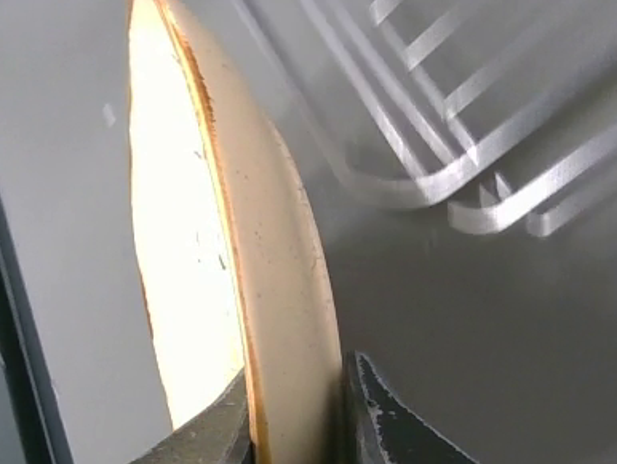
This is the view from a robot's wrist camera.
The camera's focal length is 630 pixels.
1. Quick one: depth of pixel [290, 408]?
About 0.103 meters.
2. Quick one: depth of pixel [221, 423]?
About 0.101 meters.
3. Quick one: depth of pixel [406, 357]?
About 0.243 meters.
